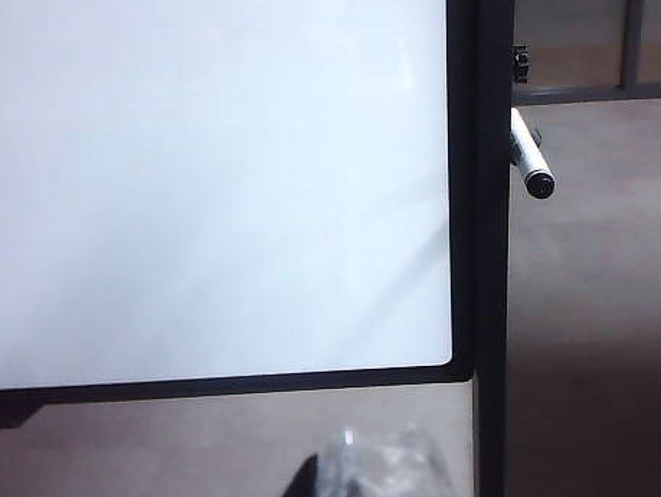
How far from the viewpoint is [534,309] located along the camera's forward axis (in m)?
1.74

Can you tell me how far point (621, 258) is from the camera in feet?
6.22

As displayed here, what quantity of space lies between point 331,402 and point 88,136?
1194mm

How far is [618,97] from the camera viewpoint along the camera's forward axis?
311.1 centimetres

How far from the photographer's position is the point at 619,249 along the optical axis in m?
1.94

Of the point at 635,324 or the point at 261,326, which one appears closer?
the point at 261,326

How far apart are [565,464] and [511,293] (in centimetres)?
60.2

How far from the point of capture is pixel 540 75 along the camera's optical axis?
123.43 inches

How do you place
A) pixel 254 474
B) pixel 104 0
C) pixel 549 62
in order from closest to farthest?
pixel 104 0 < pixel 254 474 < pixel 549 62

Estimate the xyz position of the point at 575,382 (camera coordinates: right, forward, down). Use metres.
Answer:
(0.563, 1.487, 0.309)

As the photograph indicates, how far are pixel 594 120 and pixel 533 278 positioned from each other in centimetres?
142.4

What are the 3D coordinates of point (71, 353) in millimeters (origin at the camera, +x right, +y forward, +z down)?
(-191, 513, 77)

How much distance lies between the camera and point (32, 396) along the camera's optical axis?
1.759ft

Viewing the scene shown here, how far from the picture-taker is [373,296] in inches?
18.64

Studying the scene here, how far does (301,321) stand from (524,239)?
169.2 cm

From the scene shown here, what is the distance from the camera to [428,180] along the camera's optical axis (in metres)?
0.42

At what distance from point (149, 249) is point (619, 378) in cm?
132.5

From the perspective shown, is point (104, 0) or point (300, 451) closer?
point (104, 0)

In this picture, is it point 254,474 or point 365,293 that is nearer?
point 365,293

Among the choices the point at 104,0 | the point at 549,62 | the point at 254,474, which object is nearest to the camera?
the point at 104,0

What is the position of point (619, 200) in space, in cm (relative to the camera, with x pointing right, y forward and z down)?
(101.2, 221.3, -16.5)

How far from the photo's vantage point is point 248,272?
46.8 centimetres

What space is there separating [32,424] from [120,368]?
1.24 meters
